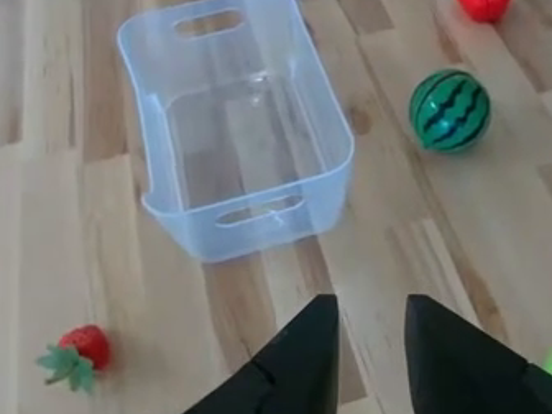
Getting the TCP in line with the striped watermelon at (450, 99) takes 3.0 inches to the right and 0.5 inches up.
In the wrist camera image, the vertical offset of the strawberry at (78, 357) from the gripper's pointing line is 5.2 inches down.
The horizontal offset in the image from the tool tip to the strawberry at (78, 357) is 6.7 inches to the left.
